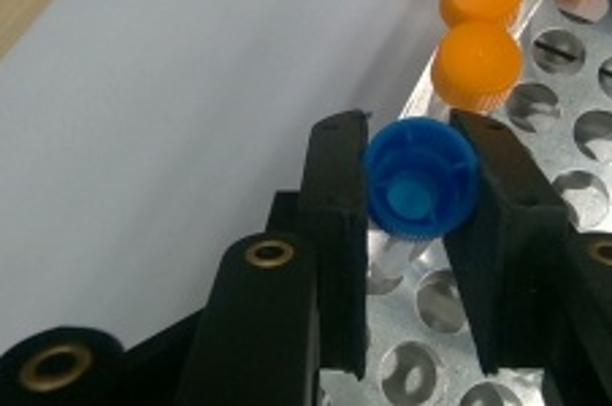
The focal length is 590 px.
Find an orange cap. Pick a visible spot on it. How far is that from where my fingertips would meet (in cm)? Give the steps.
Where the fingertips would meet: pixel (402, 160), depth ≈ 11.4 cm
Orange cap: pixel (477, 60), depth ≈ 14.2 cm
Ahead = object depth - fingertip depth = 14.2 - 11.4 = 2.8 cm
Right of the fingertips ≈ 2.1 cm
Down from the fingertips ≈ -2.2 cm
Distance = √(ahead² + right² + down²) = √(2.8² + 2.1² + (-2.2)²) = 4.1 cm
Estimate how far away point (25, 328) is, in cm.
24.4
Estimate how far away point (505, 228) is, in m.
0.08
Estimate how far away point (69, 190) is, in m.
0.27
